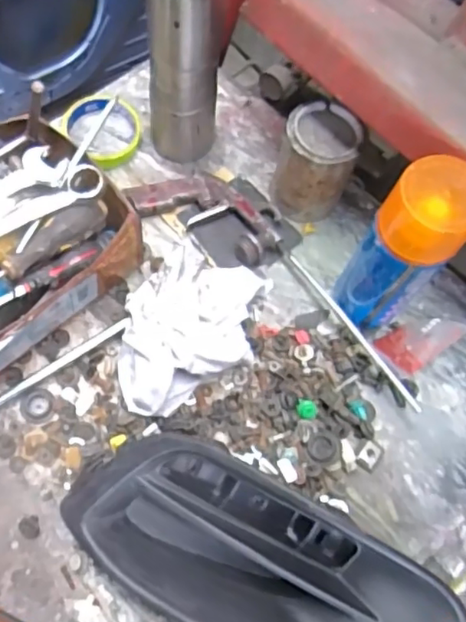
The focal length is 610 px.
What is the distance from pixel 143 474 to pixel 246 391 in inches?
5.64

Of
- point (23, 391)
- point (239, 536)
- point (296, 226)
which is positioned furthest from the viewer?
point (296, 226)

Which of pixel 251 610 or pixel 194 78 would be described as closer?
pixel 251 610

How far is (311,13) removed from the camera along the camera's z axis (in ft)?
1.70

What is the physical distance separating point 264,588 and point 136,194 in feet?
1.28

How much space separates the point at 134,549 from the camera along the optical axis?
0.49 m

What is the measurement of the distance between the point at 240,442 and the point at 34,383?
0.654 feet

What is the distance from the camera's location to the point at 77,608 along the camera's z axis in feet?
1.62

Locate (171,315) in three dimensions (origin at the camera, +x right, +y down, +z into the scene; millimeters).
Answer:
(-55, 4, 529)

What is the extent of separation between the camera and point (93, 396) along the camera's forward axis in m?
0.56

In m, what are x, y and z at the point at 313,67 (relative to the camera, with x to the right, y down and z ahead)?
(0.067, -0.211, 0.540)

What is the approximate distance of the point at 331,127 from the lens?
0.59m

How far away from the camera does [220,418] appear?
56.5 cm

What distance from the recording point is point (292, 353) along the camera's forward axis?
1.936 ft

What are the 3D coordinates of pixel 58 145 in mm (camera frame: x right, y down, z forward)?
(-160, -152, 543)

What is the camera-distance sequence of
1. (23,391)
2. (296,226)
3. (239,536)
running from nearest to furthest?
(239,536), (23,391), (296,226)

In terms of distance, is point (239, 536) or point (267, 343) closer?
point (239, 536)

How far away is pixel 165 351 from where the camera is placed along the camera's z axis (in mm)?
520

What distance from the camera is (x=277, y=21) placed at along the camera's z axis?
53.3 cm

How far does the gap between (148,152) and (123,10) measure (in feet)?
3.20

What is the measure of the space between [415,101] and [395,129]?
2.7 cm

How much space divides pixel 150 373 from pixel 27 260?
0.14 meters

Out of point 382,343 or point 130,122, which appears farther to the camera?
point 130,122
